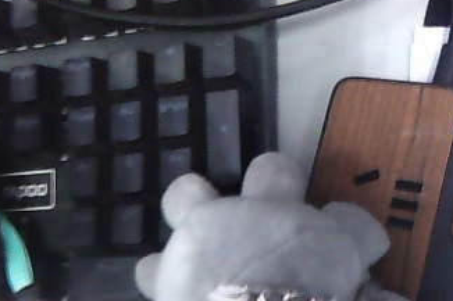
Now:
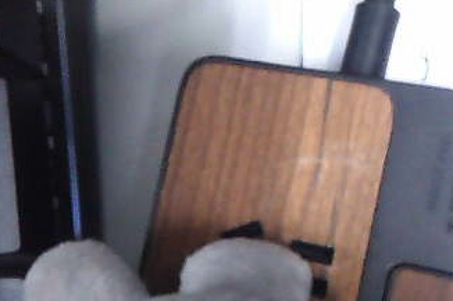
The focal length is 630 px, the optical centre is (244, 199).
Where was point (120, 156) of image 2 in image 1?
[290, 146]
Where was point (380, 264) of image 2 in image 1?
[450, 191]
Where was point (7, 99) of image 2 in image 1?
[237, 100]
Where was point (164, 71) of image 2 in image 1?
[320, 93]
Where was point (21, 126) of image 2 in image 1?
[243, 116]
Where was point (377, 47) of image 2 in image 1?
out of view
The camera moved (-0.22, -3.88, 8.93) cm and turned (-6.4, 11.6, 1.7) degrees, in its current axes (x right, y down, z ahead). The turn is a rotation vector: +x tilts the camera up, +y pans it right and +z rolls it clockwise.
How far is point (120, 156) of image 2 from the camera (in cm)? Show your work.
Match in image 1: (290, 146)
Lens distortion: small
Corrected for the turn = (290, 146) rotated by (6.4, -11.6, -1.7) degrees = (159, 74)
Parallax in y = 74 - 156 = -82 px
Pixels from centre = 74 - 199 = -125 px
Depth = (focal length · move down - pixels from centre · move ahead) / parallax = (630 · (-3.88) - (-125) · 8.93) / (-82) = (-2444.4 - (-1116.25)) / (-82) = -1328.15 / (-82) = 16.2 cm
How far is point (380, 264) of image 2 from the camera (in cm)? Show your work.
Match in image 1: (450, 191)
Lens distortion: small
Corrected for the turn = (450, 191) rotated by (6.4, -11.6, -1.7) degrees = (315, 118)
Parallax in y = 118 - 264 = -146 px
Pixels from centre = 118 - 199 = -81 px
Depth = (focal length · move down - pixels from centre · move ahead) / parallax = (630 · (-3.88) - (-81) · 8.93) / (-146) = (-2444.4 - (-723.33)) / (-146) = -1721.07 / (-146) = 11.8 cm
